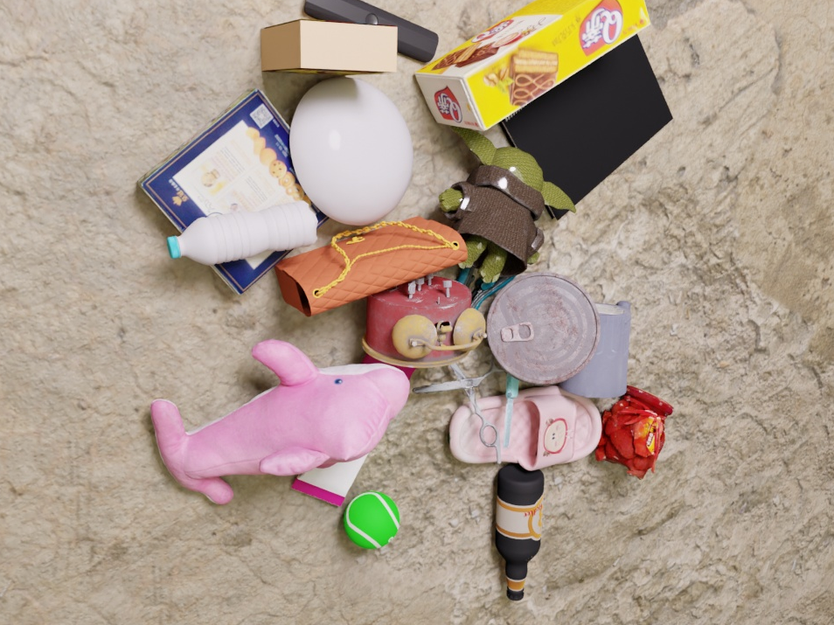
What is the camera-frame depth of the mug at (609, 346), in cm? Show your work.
Edges: (596, 303), (596, 398)
Actual size across the line of sight: about 12.1 cm
Apparent size = 398 - 303 = 95 px
Focal length: about 800 px
Distance from the camera = focal length * actual size / apparent size = 800 * 12.1 / 95 = 101.9 cm
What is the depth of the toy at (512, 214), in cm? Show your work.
Edges: (455, 127), (565, 211)
Actual size across the line of sight: about 15.2 cm
Apparent size = sqrt((565 - 455)^2 + (211 - 127)^2) = 138 px
Distance from the camera = focal length * actual size / apparent size = 800 * 15.2 / 138 = 88.1 cm
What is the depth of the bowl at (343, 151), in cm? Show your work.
Edges: (348, 76), (349, 225)
Actual size across the line of sight: about 14.8 cm
Apparent size = sqrt((349 - 348)^2 + (225 - 76)^2) = 149 px
Distance from the camera = focal length * actual size / apparent size = 800 * 14.8 / 149 = 79.5 cm
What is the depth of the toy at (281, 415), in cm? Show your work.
Edges: (160, 456), (405, 375)
Actual size across the line of sight: about 25.8 cm
Apparent size = sqrt((405 - 160)^2 + (456 - 375)^2) = 258 px
Distance from the camera = focal length * actual size / apparent size = 800 * 25.8 / 258 = 80.0 cm
